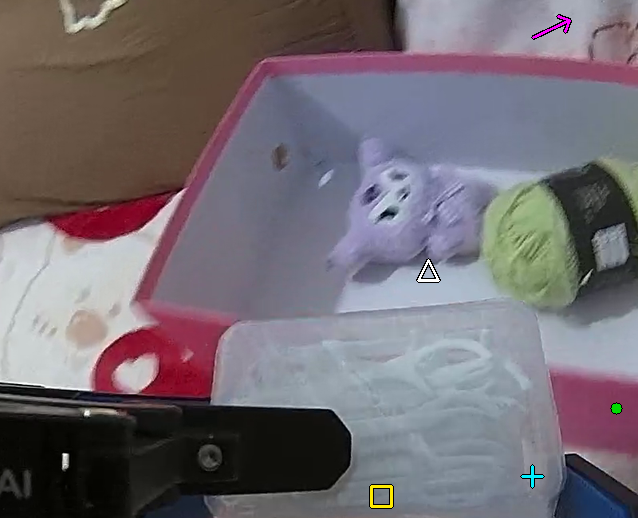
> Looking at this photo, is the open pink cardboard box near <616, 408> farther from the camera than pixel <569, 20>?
Nope.
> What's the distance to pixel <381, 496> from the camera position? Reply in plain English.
About 11.1 cm from the camera.
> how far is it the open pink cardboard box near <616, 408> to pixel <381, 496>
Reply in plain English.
It comes to 17.2 cm.
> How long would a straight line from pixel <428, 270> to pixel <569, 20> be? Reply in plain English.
About 19.5 cm apart.
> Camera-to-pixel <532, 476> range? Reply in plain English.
Pixel <532, 476> sits about 10.7 cm away.
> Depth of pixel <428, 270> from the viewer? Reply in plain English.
About 39.7 cm from the camera.
